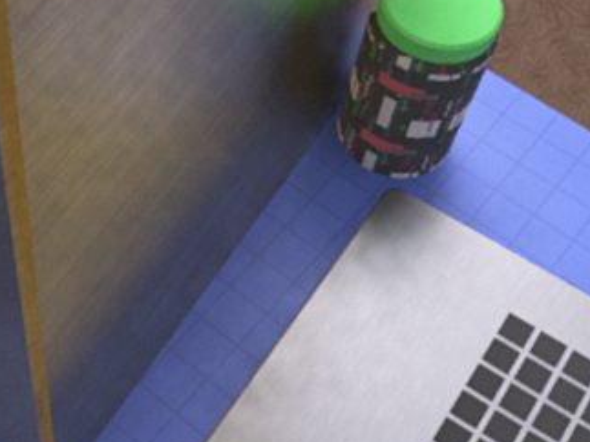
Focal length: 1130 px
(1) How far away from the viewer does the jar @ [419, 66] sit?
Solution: Roughly 61.7 centimeters from the viewpoint.
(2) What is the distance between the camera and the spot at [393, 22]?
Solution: The camera is 60.9 centimeters from the spot at [393, 22].
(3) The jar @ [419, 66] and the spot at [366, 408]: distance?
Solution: Just about 18.4 centimeters.
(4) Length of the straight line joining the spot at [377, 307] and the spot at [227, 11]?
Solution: Estimated: 26.7 centimeters.
